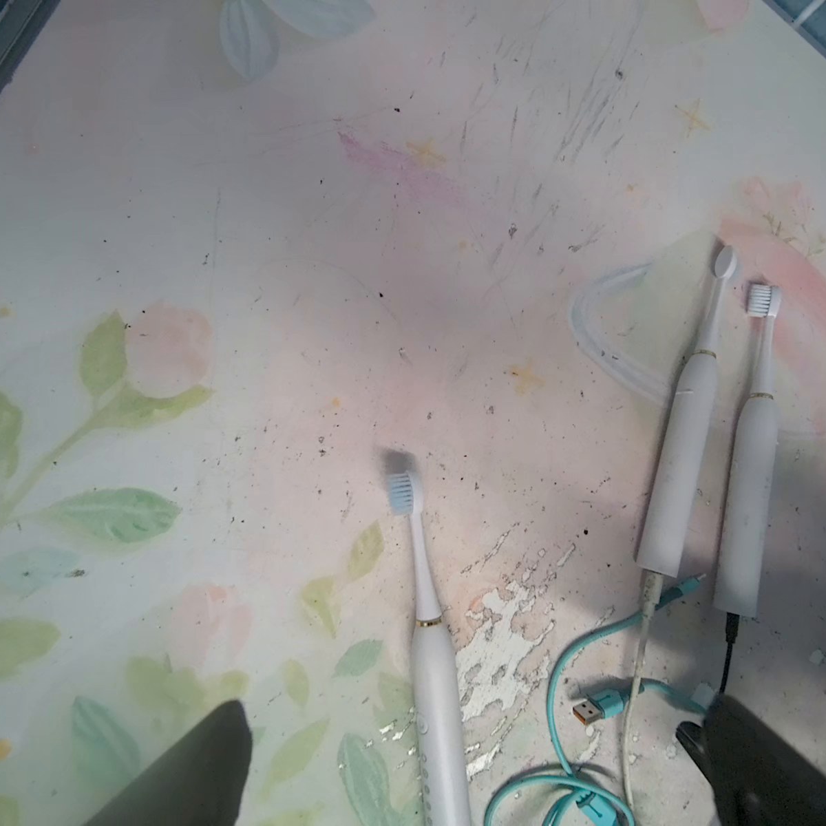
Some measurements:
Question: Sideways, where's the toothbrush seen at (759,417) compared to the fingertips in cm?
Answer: 18.9 centimetres to the right

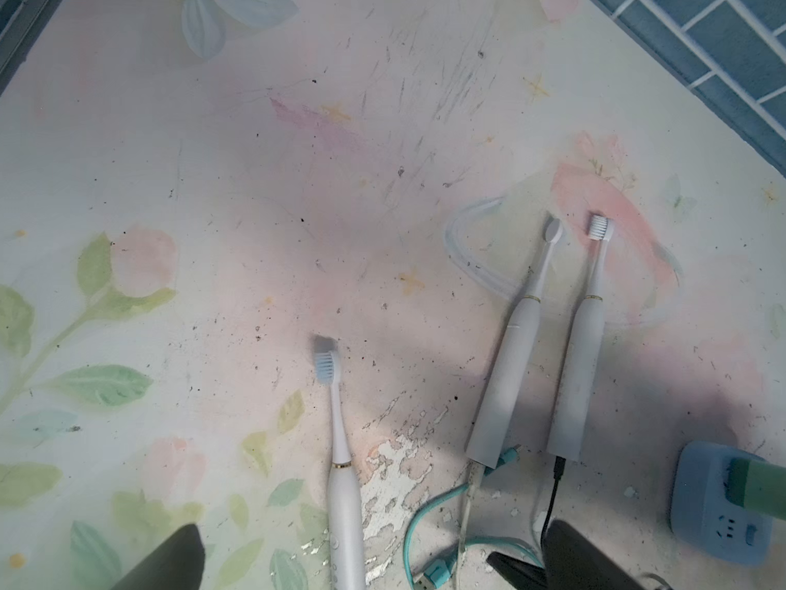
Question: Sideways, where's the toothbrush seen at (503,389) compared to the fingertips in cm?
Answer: 10.9 centimetres to the right

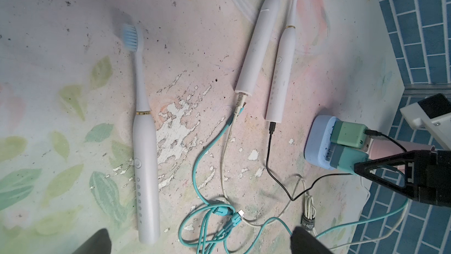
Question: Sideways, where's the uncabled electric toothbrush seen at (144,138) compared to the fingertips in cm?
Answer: 5.5 centimetres to the left

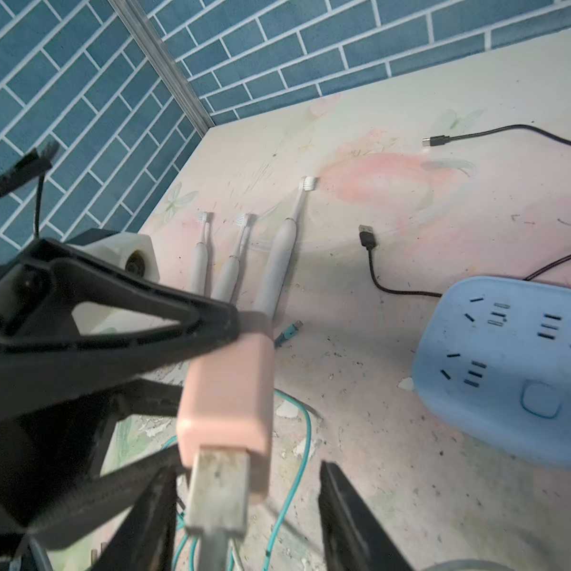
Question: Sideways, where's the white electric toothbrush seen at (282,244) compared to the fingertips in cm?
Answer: 4.7 centimetres to the right

